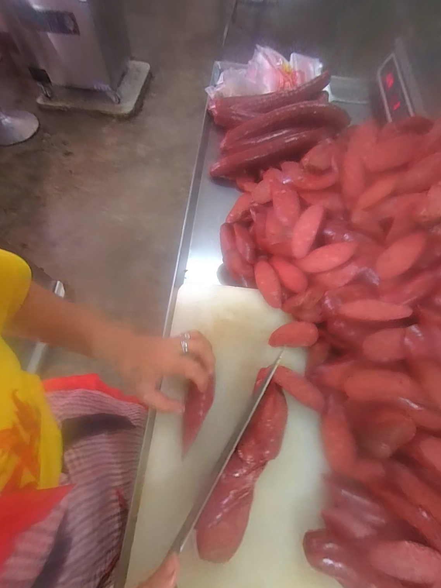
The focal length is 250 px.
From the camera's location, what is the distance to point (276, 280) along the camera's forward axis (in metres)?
0.41

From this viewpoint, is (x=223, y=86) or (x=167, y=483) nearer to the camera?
(x=167, y=483)

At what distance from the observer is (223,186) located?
21.48 inches

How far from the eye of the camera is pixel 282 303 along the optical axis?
0.40 m

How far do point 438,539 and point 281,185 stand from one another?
0.50 metres

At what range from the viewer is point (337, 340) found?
36.7 centimetres

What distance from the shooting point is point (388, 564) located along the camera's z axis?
268mm

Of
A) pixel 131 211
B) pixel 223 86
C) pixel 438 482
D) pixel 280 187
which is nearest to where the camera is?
pixel 438 482

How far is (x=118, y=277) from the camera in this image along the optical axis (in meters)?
1.36

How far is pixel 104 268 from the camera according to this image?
54.08 inches

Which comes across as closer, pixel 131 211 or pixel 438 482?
pixel 438 482

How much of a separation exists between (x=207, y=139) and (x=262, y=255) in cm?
37.0

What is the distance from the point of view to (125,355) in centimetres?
32.2

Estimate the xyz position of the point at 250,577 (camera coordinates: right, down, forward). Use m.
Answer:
(0.033, 0.314, 0.275)

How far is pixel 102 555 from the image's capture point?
289 mm

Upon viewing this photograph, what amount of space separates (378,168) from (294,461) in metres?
0.45

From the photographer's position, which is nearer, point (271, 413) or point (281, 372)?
point (271, 413)

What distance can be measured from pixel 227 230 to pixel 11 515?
441 mm

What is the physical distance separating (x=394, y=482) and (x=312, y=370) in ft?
0.49

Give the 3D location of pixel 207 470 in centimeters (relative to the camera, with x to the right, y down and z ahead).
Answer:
(-1.6, 22.1, 31.0)

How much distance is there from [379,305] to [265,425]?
21.1 centimetres

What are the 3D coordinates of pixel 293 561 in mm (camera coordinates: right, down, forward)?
(80, 297, 275)

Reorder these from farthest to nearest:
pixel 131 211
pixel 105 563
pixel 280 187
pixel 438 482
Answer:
pixel 131 211, pixel 280 187, pixel 105 563, pixel 438 482
